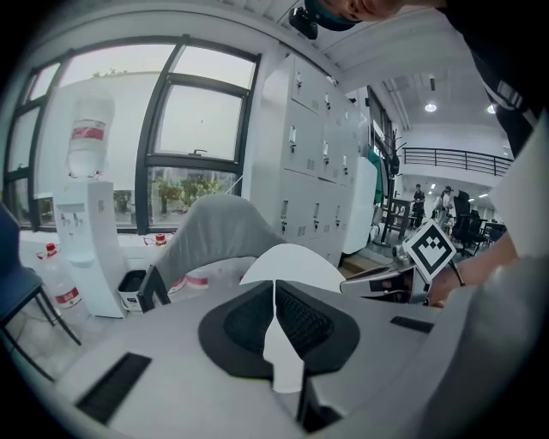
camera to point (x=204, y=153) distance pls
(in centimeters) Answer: 112.9 cm
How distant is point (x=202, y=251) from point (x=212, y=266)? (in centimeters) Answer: 45.7 cm
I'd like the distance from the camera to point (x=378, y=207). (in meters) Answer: 2.300 m
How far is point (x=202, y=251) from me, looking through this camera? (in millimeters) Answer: 463 mm
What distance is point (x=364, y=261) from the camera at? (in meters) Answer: 1.294 m
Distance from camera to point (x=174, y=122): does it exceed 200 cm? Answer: no
